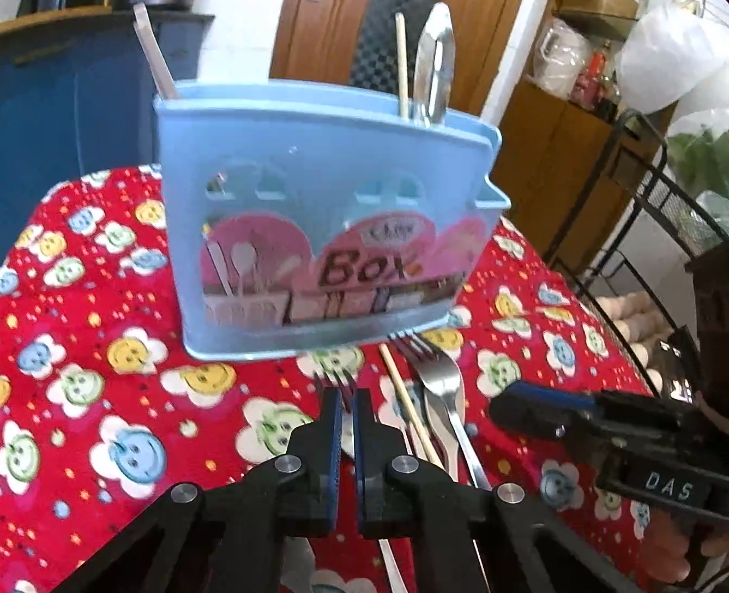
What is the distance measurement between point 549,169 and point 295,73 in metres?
0.965

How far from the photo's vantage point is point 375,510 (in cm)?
6.7

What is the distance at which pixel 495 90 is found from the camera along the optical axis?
1152 millimetres

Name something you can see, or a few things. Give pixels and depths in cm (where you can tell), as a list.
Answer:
- metal spoon (436, 62): 16.0 cm
- blue cabinet (2, 155)
- light blue utensil box (324, 220): 13.8 cm
- chopstick (401, 62): 15.7 cm
- black wire rack (646, 220)
- metal fork (336, 381)

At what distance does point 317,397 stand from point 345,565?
0.279 ft

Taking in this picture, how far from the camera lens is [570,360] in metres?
0.240

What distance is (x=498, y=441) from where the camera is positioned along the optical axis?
0.178m

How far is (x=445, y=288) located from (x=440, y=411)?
0.083 meters

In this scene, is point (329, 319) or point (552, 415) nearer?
point (552, 415)

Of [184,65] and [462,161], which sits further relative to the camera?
[184,65]

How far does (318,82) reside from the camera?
1.103 metres

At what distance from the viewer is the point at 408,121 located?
0.396 feet

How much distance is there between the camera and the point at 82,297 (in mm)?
178

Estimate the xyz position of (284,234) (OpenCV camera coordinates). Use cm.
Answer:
(-3.3, -2.6, 13.7)

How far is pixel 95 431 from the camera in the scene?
114mm

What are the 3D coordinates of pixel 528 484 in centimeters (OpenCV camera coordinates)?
(9.8, 10.8, 15.8)

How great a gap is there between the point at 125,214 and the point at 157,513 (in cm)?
29.2

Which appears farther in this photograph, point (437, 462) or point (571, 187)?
point (571, 187)
